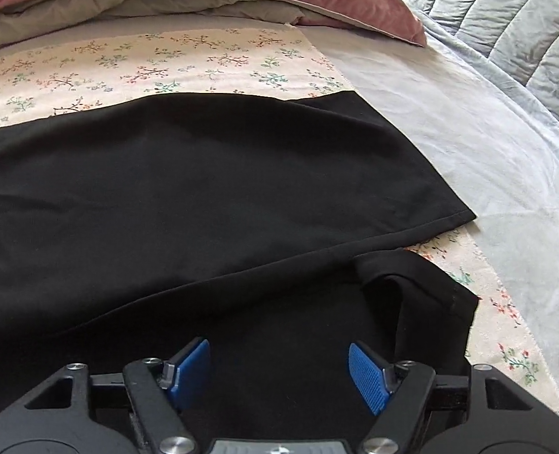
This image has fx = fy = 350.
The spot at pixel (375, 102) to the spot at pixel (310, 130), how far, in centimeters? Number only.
16.7
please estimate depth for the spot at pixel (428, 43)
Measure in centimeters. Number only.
77.4
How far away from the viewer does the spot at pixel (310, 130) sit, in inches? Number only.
12.4
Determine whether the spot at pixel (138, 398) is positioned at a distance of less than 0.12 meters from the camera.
Yes.
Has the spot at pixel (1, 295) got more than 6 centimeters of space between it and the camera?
Yes.
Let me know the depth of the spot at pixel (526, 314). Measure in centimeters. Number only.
25.1
